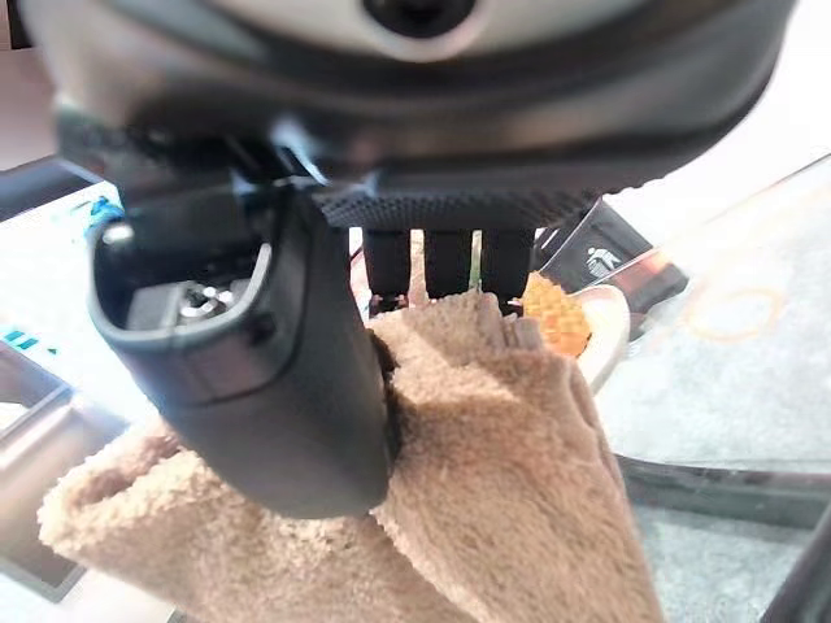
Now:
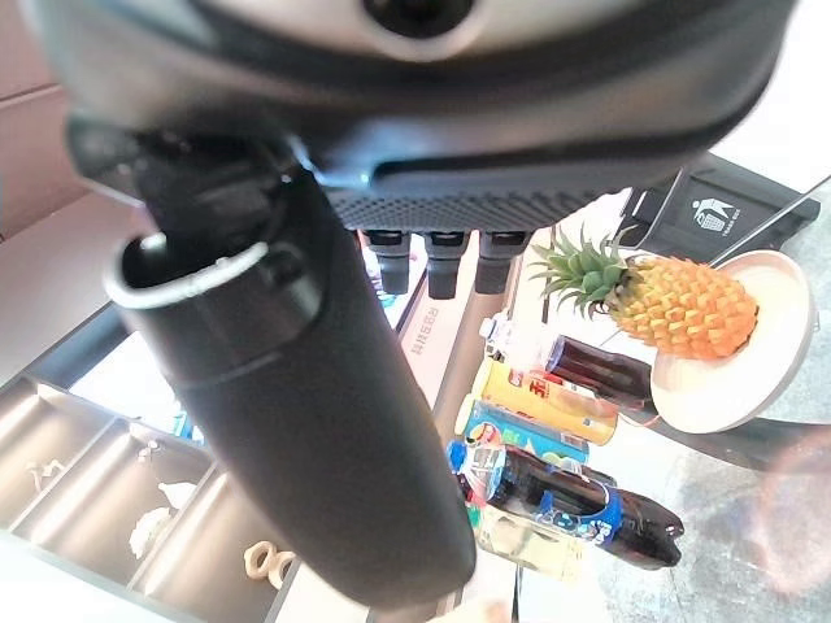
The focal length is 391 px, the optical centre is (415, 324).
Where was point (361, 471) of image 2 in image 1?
moved
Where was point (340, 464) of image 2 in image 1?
moved
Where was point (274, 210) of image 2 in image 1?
on the gripper
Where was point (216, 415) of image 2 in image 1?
on the gripper
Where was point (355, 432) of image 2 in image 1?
moved
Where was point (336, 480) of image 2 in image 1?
moved
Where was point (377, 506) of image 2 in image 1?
moved
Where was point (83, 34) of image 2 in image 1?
on the gripper
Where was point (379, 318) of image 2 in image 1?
moved
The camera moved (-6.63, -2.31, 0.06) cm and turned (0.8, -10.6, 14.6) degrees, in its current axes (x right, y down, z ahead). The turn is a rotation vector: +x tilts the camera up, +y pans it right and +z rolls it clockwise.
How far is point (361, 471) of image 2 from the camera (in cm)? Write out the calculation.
In image 1: it moved, so can't triangulate
Depth ≈ 7.8 cm
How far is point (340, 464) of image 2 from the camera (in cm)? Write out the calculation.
In image 1: it moved, so can't triangulate
Depth ≈ 7.6 cm
